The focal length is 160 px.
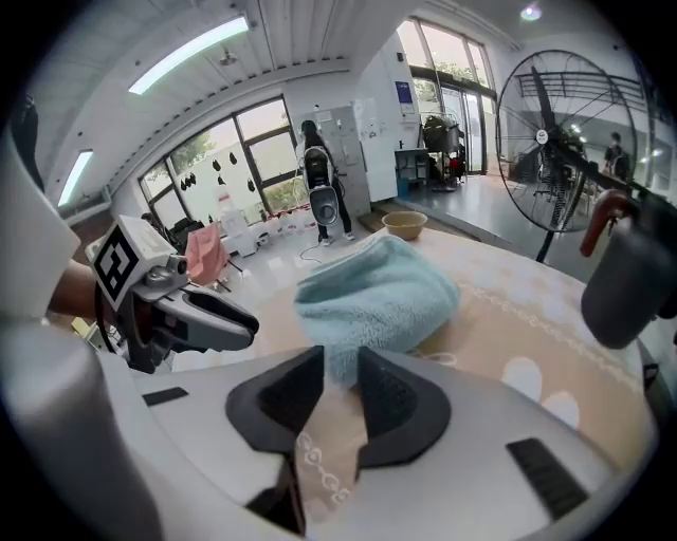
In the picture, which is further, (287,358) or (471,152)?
(471,152)

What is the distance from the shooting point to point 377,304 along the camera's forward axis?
15.6 cm

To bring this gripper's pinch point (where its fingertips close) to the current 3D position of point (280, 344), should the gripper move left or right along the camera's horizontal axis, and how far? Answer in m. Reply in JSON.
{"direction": "left", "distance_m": 0.088}

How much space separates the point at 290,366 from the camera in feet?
0.246

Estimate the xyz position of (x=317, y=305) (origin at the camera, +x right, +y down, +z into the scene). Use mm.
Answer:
(-25, 41, 168)

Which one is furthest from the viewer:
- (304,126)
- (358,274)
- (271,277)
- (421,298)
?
(271,277)

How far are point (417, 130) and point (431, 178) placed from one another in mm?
1038

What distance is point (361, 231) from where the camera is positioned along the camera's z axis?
7.751 feet

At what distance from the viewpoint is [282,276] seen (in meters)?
1.901

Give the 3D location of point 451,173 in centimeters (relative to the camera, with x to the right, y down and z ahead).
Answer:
(242.0, -207.9, 280.0)

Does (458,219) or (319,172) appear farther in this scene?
(319,172)

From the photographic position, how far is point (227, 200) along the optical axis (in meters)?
2.218

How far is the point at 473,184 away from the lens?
269.2 centimetres

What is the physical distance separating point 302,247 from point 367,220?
1125 millimetres

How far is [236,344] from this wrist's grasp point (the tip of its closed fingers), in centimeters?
10.7

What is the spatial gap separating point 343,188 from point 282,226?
4.149 feet

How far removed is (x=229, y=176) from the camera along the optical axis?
2.461 meters

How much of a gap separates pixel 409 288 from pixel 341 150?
105.65 inches

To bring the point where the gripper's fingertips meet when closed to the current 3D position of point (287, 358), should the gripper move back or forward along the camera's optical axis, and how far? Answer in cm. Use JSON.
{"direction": "back", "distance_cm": 2.3}

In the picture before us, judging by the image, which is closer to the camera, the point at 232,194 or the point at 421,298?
the point at 421,298

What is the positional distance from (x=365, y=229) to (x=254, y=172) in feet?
7.859

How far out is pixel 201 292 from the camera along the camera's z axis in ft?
0.530

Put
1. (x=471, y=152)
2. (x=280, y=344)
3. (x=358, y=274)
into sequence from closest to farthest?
(x=358, y=274), (x=280, y=344), (x=471, y=152)

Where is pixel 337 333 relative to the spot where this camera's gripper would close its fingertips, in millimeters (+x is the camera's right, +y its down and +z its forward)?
(4, 10, 39)

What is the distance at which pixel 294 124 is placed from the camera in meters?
1.858

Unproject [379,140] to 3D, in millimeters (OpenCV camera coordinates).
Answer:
(624, -2112, 2175)

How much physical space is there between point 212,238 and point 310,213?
5.048 feet
